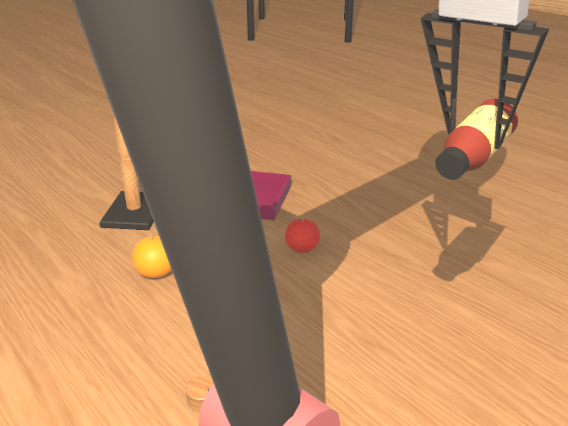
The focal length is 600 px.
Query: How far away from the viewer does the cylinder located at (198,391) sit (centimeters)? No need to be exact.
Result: 76
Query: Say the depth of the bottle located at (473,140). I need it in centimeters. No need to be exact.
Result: 59
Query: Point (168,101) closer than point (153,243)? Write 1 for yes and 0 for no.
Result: 1
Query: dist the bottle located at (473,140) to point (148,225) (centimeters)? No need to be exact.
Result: 70
